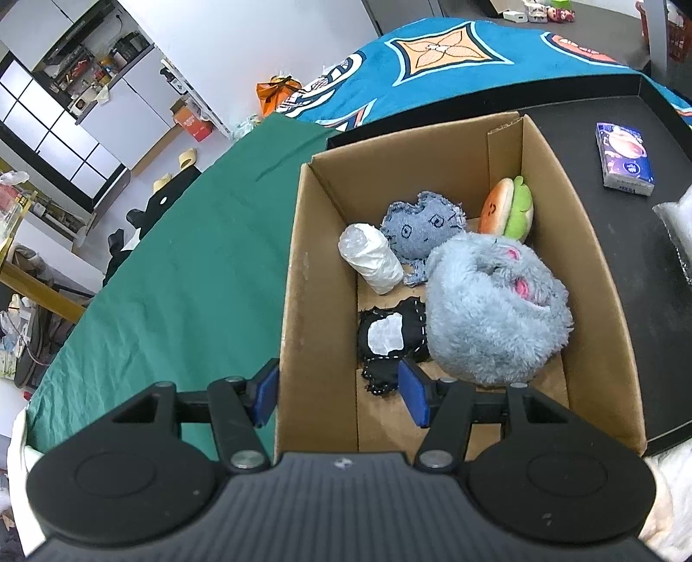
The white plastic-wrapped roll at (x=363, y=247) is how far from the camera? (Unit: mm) 196 mm.
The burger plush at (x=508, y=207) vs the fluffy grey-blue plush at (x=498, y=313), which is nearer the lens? The fluffy grey-blue plush.
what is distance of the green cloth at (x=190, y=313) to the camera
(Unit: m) 0.346 m.
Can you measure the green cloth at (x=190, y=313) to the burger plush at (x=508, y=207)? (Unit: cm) 33.6 cm.
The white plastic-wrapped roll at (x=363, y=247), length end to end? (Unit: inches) 2.0 in.
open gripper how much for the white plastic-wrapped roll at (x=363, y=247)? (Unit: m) 0.027 m.
